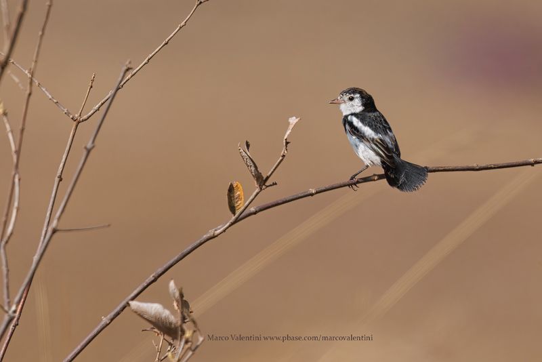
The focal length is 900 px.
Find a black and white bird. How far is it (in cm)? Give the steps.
Position in the image: (377, 139)
Opposite edges: (341, 92), (413, 190)
Span in the image = sqrt((413 - 341)^2 + (190 - 92)^2) = 122 px
Real span: about 11.5 cm
Depth = focal length * real span / span in the image = 900 * 11.5 / 122 = 84.8 cm
